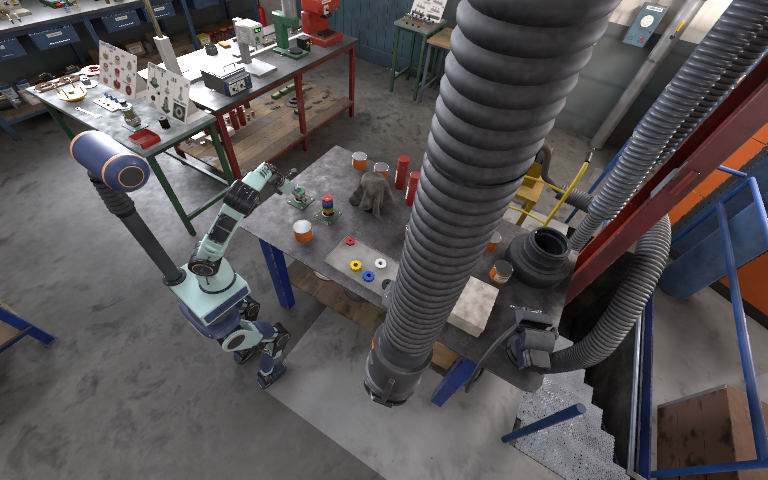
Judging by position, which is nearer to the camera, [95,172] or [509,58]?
[509,58]

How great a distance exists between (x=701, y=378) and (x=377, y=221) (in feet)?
8.694

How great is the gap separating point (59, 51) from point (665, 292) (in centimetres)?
681.0

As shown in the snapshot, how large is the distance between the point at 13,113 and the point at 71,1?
1.279 meters

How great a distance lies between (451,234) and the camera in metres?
0.494

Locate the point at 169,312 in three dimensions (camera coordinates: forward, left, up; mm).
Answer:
(2291, 1523, -515)

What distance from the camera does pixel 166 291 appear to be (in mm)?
2390

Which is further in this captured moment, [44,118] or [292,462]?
[44,118]

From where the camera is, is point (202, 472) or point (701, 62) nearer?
point (701, 62)

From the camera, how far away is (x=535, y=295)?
1.565m

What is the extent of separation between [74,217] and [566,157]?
201.53 inches

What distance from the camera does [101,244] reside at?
2594 millimetres

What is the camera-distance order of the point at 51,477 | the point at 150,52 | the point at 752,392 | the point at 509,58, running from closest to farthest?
the point at 509,58, the point at 752,392, the point at 51,477, the point at 150,52

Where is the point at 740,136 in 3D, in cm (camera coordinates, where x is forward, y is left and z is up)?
(103.6, -114.5, 33.2)

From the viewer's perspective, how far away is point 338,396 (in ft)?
6.711

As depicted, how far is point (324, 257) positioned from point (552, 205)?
9.144ft

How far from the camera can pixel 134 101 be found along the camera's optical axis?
240.2 cm

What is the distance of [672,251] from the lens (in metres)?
3.039

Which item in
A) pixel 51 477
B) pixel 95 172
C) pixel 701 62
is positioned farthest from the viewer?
pixel 51 477

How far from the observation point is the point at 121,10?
3525 millimetres

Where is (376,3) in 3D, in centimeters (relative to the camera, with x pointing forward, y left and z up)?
(455.6, 10.6, 333.9)

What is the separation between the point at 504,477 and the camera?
73.04 inches

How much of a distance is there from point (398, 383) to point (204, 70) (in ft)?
8.703
